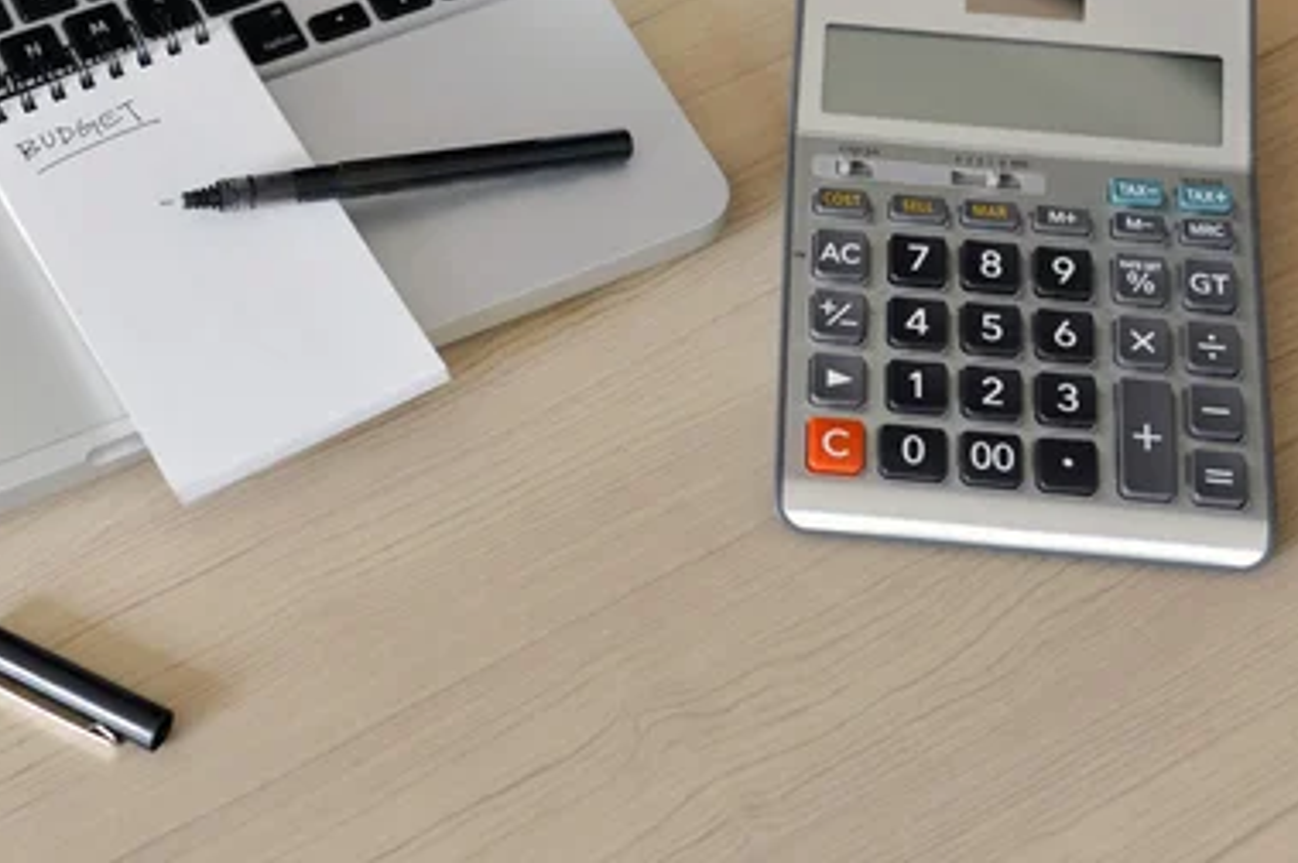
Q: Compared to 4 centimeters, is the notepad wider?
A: yes
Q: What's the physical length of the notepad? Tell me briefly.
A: Roughly 11.4 centimeters at its longest.
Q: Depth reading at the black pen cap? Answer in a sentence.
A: That's 72.6 centimeters.
